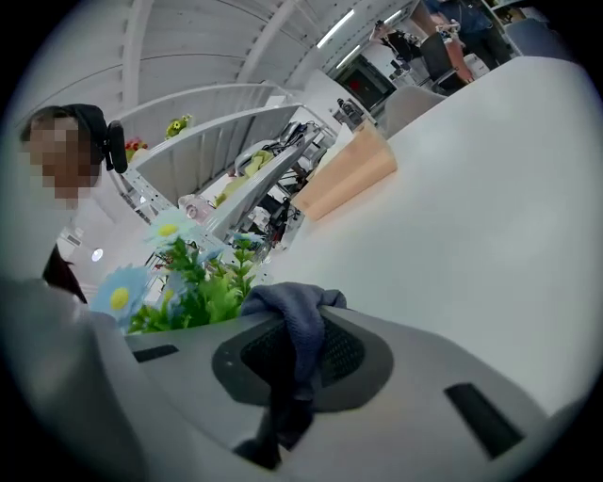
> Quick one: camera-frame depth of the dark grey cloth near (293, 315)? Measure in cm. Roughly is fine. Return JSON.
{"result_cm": 8}
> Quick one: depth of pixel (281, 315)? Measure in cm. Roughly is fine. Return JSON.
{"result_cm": 9}
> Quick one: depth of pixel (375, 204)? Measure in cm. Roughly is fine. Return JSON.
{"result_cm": 20}
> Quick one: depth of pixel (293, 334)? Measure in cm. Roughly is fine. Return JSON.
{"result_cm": 8}
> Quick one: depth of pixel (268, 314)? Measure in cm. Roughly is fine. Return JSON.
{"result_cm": 9}
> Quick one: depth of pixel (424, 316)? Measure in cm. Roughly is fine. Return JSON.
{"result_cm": 7}
